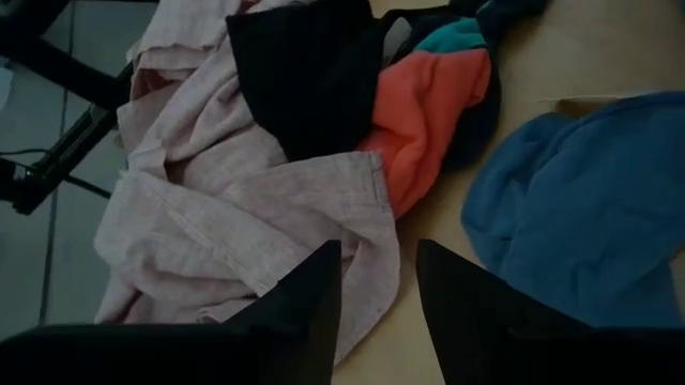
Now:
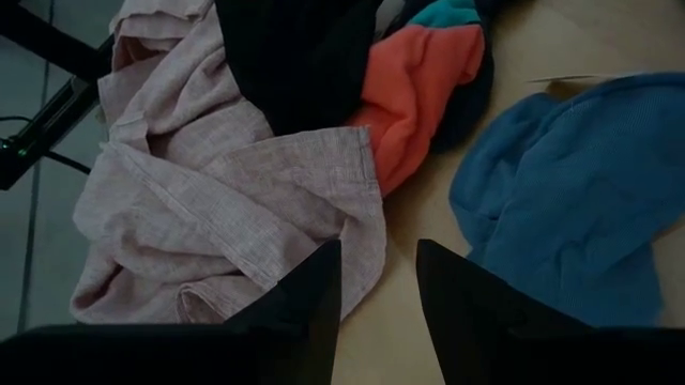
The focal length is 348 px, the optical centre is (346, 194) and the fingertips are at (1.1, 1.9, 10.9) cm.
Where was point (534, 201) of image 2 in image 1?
[547, 222]
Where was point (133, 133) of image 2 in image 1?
[151, 160]
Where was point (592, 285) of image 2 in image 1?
[609, 305]
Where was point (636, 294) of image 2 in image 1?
[655, 315]
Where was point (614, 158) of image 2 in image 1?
[626, 178]
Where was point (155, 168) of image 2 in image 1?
[173, 195]
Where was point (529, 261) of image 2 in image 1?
[545, 281]
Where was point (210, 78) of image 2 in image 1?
[225, 106]
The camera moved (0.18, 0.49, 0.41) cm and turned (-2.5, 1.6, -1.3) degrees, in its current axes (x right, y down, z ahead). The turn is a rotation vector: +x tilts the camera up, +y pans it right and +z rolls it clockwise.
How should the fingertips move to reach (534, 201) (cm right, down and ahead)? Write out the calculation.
Same point in image 1: (547, 222)
Lens distortion: small
With the camera's turn undone = (547, 222) rotated by (2.5, -1.6, 1.3) degrees = (533, 211)
Shift in y = 211 - 201 = 10 px
Pixels from centre = 211 - 194 = 17 px
Depth = (focal length * move down - pixels from centre * move ahead) / shift = (348 * 0.49 - 17 * 0.41) / 10 = (170.52 - 6.97) / 10 = 163.55 / 10 = 16.4 cm
Right of the camera = (x - centre x) * depth / focal length = (534 - 346) * 16.4 / 348 = 8.9 cm
Down from the camera = (y - centre y) * depth / focal length = (201 - 194) * 16.4 / 348 = 0.3 cm
Offset = (right, down, depth) - fingertips = (8.9, 0.3, 16.4) - (1.1, 1.9, 10.9) = (7.8, -1.6, 5.5) cm
Between the fingers? no
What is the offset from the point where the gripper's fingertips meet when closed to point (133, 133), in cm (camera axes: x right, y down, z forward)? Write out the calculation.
Same point in image 1: (151, 160)
Lens distortion: small
With the camera's turn undone = (151, 160) rotated by (2.5, -1.6, 1.3) degrees = (138, 139)
Shift in y = 139 - 133 = 6 px, too small to triangulate
Depth: about 25.6 cm
Right of the camera: about -15.9 cm
Down from the camera: about -4.6 cm
Offset = (right, down, depth) - fingertips = (-15.9, -4.6, 25.6) - (1.1, 1.9, 10.9) = (-17.0, -6.5, 14.7) cm
Between the fingers? no
